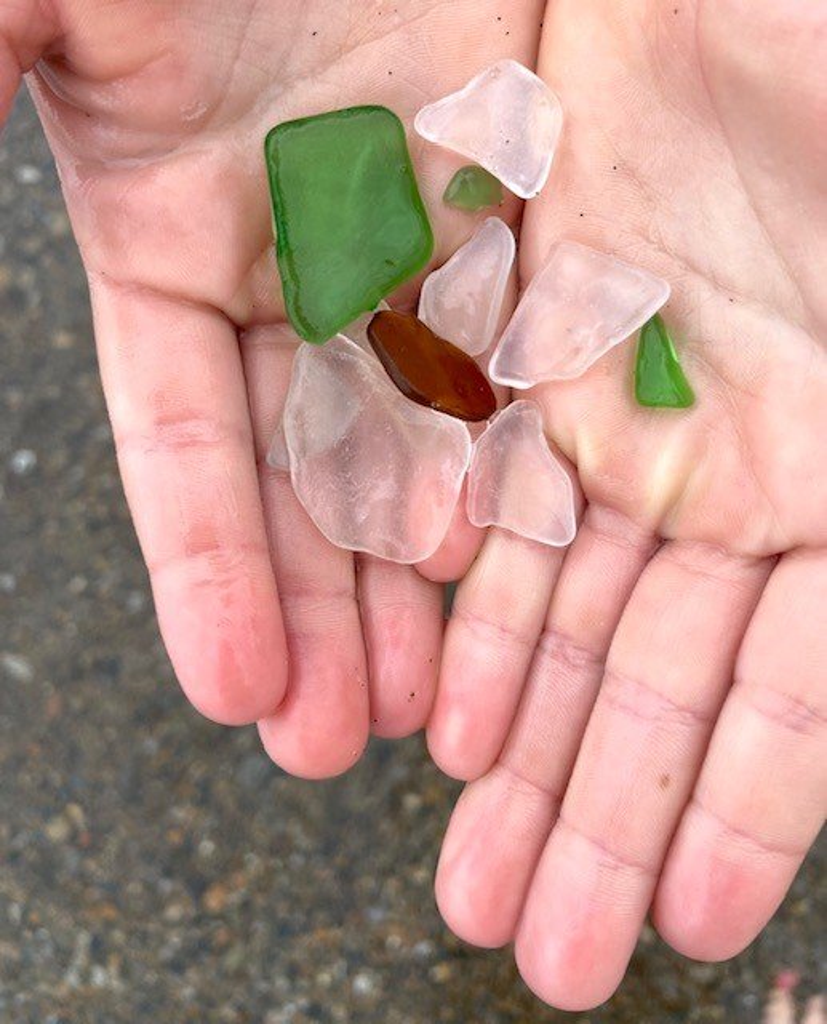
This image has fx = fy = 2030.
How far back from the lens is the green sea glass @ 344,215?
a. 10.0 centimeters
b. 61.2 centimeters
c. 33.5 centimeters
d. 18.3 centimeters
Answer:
c
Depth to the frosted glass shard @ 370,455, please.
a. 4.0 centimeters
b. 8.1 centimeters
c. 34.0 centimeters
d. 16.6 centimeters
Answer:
c
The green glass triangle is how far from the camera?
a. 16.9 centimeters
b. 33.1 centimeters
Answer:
b
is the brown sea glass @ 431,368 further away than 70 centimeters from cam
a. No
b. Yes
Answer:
a
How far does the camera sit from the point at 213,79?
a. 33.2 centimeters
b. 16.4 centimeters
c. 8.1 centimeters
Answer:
a
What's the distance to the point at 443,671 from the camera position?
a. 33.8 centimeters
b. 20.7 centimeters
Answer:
a
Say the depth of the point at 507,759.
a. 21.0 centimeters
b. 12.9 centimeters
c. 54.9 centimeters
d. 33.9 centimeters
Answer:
d
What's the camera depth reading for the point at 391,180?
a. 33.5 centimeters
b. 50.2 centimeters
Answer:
a
